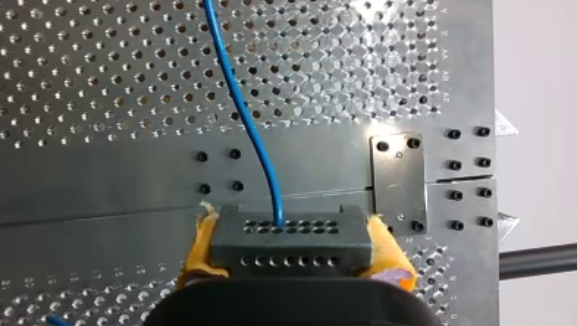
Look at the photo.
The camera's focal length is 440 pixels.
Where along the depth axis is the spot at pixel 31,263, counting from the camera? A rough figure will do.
40 cm
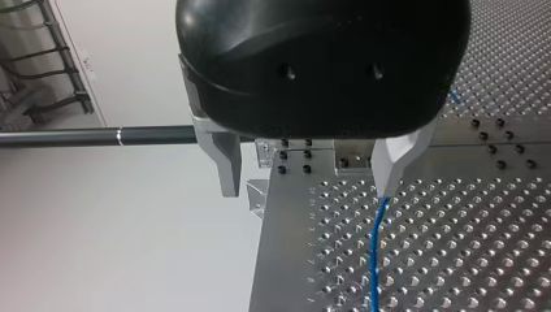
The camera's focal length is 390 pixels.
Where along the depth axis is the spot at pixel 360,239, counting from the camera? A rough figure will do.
37 cm
